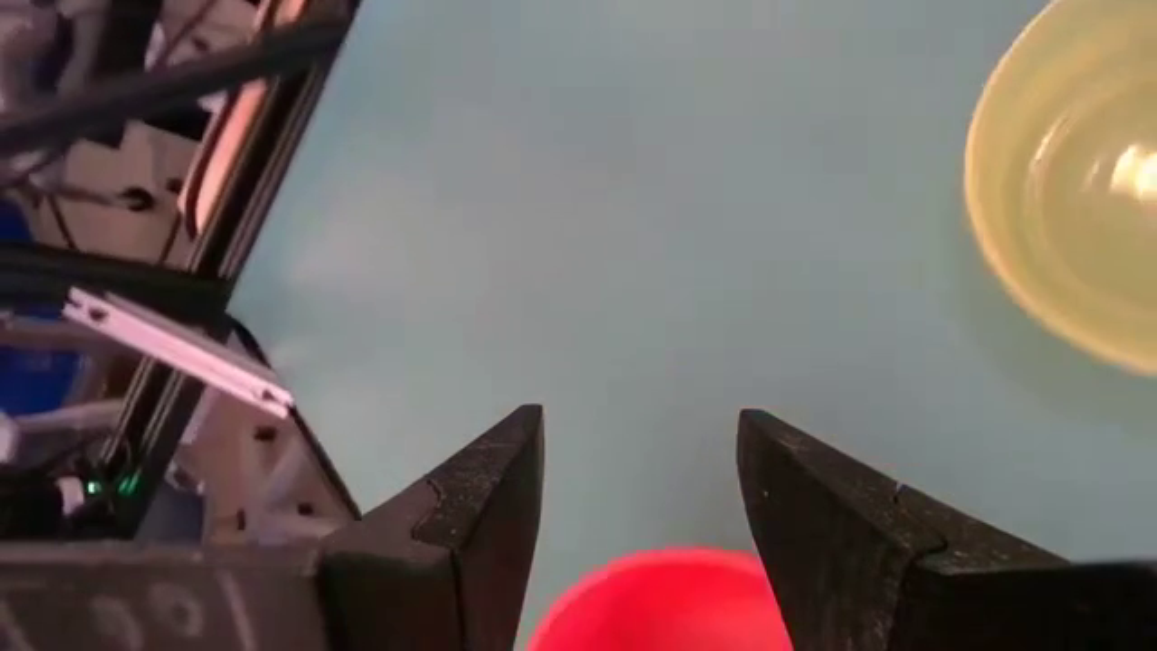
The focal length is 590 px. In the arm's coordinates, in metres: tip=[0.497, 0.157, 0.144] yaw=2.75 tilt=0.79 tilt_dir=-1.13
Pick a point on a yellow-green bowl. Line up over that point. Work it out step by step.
Yellow-green bowl: pixel (1062, 134)
Spot straight below the gripper: (834, 420)
Gap right in the picture: about 0.075 m
Gap up in the picture: about 0.088 m
Picture right, in the arm's axes = (cos(yaw), sin(yaw)) = (cos(2.75), sin(2.75)) = (-0.924, 0.382)
Picture up, in the arm's axes = (-sin(yaw), cos(yaw)) = (-0.382, -0.924)
Move = gap right * picture right + gap up * picture up = 0.075 * (-0.924, 0.382) + 0.088 * (-0.382, -0.924) = (-0.103, -0.053) m
New position = tip + move = (0.497, 0.157) + (-0.103, -0.053) = (0.394, 0.104) m
Distance to move = sqrt((-0.103)^2 + (-0.053)^2) = 0.116 m
Lined up to begin with (within 0.02 m)? 0.116 >= 0.02, so no
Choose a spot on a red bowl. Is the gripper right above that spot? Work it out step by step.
Red bowl: pixel (677, 599)
Spot straight below the gripper: (834, 420)
Gap right in the picture: about -0.051 m
Gap up in the picture: about -0.065 m
Picture right, in the arm's axes = (cos(yaw), sin(yaw)) = (cos(2.75), sin(2.75)) = (-0.924, 0.382)
Picture up, in the arm's axes = (-sin(yaw), cos(yaw)) = (-0.382, -0.924)
Move = gap right * picture right + gap up * picture up = -0.051 * (-0.924, 0.382) + (-0.065) * (-0.382, -0.924) = (0.072, 0.041) m
New position = tip + move = (0.497, 0.157) + (0.072, 0.041) = (0.569, 0.198) m
Distance to move = sqrt(0.072^2 + 0.041^2) = 0.083 m
Lined up (within 0.02 m)? 0.083 >= 0.02, so no
